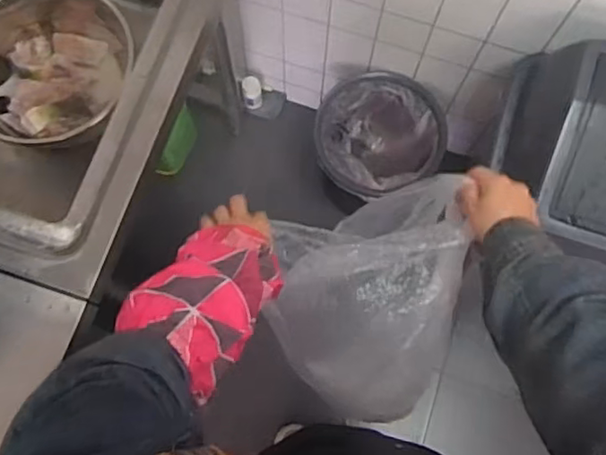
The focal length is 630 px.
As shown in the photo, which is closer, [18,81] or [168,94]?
[168,94]

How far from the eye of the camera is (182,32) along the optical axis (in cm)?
85.9

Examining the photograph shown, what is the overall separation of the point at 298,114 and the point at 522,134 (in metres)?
0.778

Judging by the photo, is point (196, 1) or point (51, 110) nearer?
point (196, 1)

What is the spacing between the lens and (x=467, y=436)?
5.126ft

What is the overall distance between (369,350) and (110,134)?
42.7 centimetres

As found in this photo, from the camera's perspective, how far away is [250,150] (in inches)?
66.78

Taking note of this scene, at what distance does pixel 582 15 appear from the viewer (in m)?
1.056

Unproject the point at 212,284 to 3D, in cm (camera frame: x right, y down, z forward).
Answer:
(-8.0, 5.0, 55.2)

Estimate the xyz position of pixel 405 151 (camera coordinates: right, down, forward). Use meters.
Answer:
(0.248, -0.183, 1.514)

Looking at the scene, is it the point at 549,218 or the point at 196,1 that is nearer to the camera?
the point at 196,1

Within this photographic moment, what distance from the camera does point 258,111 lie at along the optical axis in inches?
67.51

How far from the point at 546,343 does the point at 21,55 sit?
95.3cm

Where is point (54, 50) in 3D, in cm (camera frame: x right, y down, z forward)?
(-42.9, -30.5, 108.1)

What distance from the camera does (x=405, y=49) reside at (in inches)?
52.51

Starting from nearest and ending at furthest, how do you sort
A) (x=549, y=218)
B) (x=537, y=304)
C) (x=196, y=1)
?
(x=537, y=304) → (x=196, y=1) → (x=549, y=218)

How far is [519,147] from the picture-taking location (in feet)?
3.595

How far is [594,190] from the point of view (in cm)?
97.1

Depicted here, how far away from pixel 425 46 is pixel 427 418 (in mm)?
896

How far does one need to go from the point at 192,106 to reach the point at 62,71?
581 mm

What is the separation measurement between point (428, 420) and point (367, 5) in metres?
0.997

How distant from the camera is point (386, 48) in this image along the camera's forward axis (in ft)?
4.438

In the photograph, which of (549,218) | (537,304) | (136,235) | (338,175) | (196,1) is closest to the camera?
(537,304)
